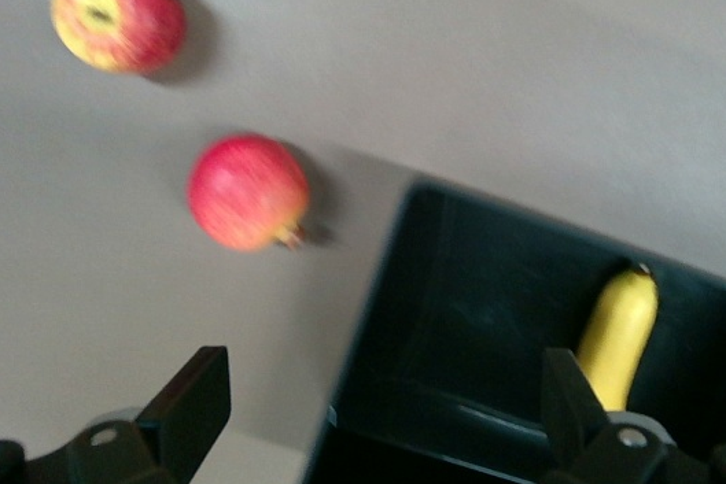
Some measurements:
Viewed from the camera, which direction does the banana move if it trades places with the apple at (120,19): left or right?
left
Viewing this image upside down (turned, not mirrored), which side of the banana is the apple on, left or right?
right
